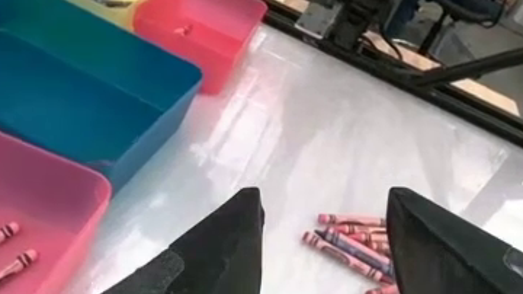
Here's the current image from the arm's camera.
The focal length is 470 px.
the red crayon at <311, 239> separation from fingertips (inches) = 13.5
